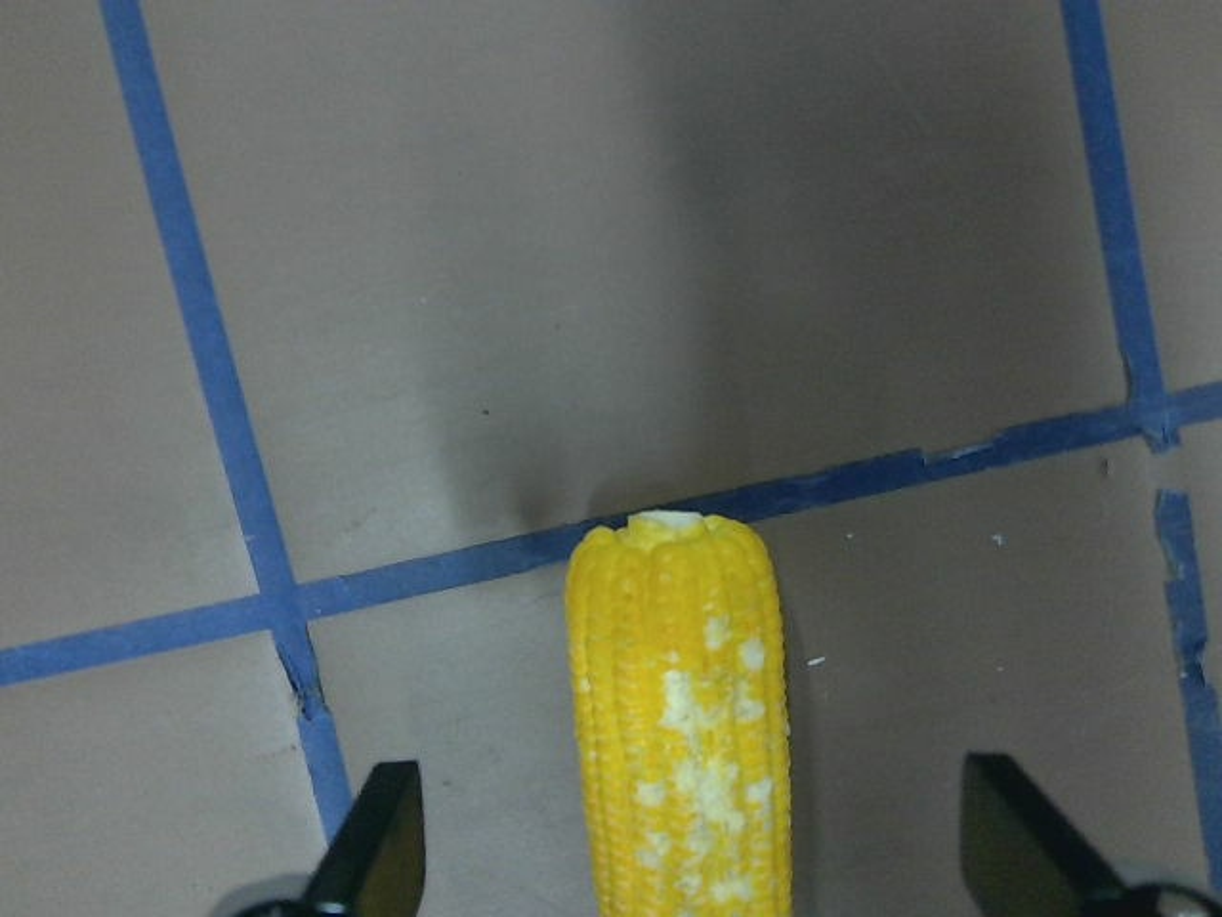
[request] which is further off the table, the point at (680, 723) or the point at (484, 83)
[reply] The point at (680, 723).
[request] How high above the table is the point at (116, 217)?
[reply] Approx. 0 mm.
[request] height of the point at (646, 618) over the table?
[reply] Approx. 46 mm.
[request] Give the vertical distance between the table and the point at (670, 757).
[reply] Approx. 49 mm.
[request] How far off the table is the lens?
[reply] Approx. 232 mm.
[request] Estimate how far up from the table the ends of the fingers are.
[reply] Approx. 79 mm.
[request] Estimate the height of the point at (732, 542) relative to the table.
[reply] Approx. 38 mm.
